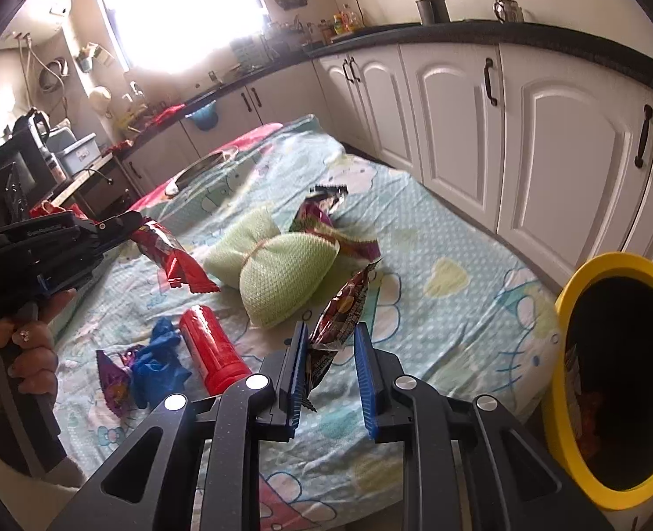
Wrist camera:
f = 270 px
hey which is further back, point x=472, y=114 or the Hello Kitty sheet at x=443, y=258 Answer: Of the two, point x=472, y=114 and the Hello Kitty sheet at x=443, y=258, the farther is point x=472, y=114.
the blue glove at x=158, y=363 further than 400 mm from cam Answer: No
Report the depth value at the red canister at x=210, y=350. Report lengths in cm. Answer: Looking through the camera, the red canister at x=210, y=350 is about 16.6 cm away.
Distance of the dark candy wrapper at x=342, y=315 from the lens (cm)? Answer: Along the camera's viewing axis, the dark candy wrapper at x=342, y=315 is 12.2 cm out.
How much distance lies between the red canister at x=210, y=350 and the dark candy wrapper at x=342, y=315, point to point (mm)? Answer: The direct distance between the red canister at x=210, y=350 and the dark candy wrapper at x=342, y=315 works out to 103 mm.
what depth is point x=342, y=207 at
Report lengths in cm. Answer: The depth of point x=342, y=207 is 27.3 cm.
